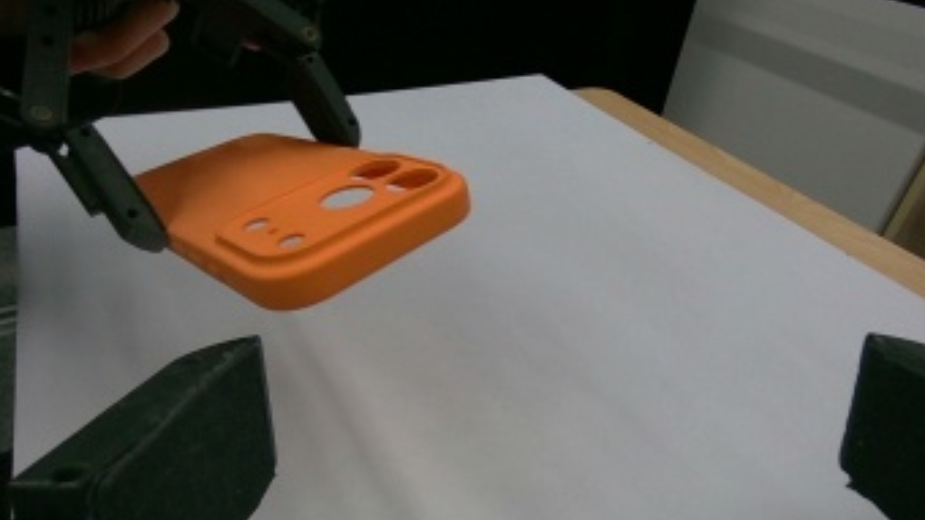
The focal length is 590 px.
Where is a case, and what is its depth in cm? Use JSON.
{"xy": [322, 219], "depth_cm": 16.8}
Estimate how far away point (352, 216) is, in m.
0.166
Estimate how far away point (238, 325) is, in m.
0.314
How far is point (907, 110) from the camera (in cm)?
127.9
